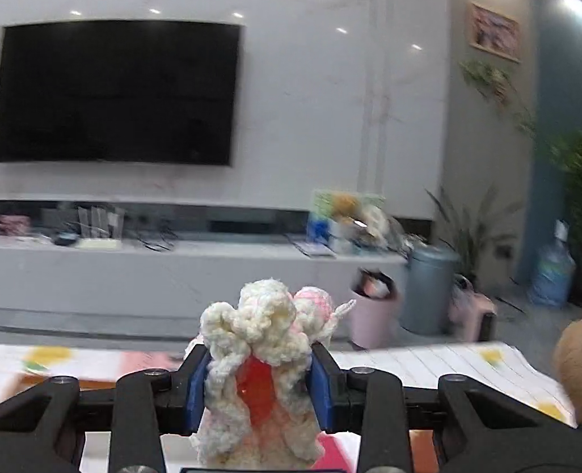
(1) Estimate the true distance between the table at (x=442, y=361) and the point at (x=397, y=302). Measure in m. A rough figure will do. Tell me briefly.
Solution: Roughly 0.9 metres in a straight line.
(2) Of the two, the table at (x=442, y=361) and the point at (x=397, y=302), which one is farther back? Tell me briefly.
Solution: That would be the point at (x=397, y=302).
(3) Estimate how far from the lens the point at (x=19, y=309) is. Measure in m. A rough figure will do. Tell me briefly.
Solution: Somewhere near 1.6 metres.
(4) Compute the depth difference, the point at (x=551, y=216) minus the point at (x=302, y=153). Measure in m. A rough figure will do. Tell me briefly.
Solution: Roughly 0.5 metres farther from the camera.
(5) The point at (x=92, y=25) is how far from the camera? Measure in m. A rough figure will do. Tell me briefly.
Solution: Approximately 1.6 metres.
